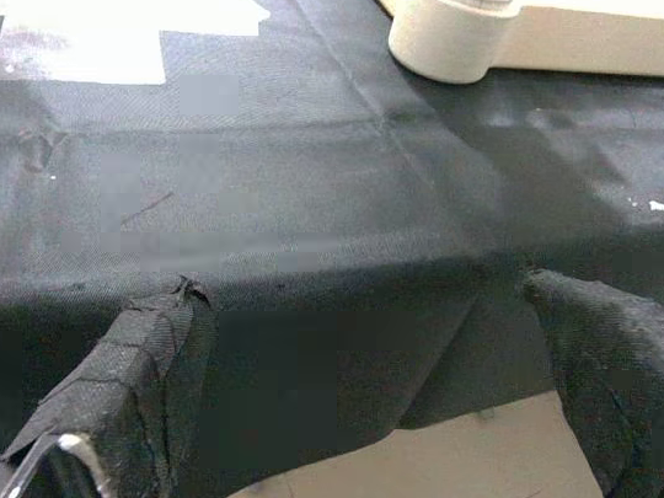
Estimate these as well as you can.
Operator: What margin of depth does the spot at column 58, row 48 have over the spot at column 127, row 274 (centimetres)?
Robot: by 6.0 cm
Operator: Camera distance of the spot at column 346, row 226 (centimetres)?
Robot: Close to 16.9 cm.
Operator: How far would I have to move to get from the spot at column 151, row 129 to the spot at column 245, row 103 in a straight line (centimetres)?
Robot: Approximately 4.0 cm.
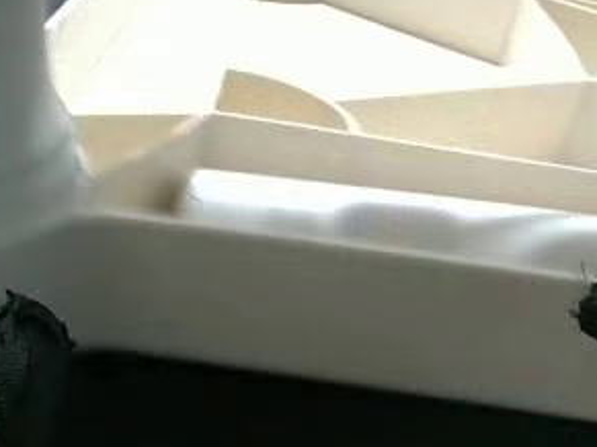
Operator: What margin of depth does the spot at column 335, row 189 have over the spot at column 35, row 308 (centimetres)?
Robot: by 7.9 cm
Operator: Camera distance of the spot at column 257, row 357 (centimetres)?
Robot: Close to 17.3 cm.
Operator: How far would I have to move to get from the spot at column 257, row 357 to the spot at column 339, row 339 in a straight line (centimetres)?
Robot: Approximately 1.8 cm.
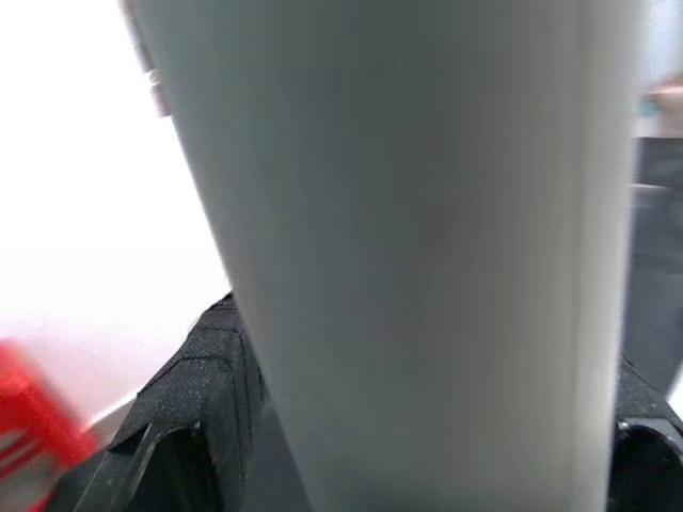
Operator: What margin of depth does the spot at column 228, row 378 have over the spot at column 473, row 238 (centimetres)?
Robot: by 2.5 cm
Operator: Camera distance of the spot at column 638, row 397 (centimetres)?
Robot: Close to 6.4 cm.
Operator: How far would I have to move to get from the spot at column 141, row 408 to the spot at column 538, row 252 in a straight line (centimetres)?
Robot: Approximately 5.5 cm.
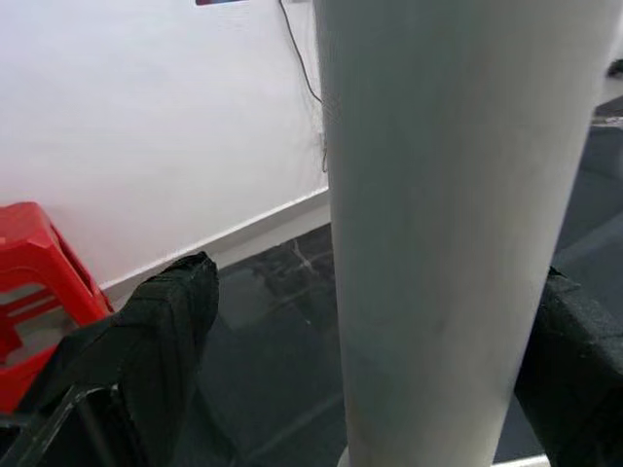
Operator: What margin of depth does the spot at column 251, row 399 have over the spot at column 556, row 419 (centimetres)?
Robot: by 15.0 cm
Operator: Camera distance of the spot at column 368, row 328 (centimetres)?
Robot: Close to 6.2 cm.
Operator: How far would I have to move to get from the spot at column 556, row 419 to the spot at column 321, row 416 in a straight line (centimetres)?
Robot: Approximately 15.8 cm.
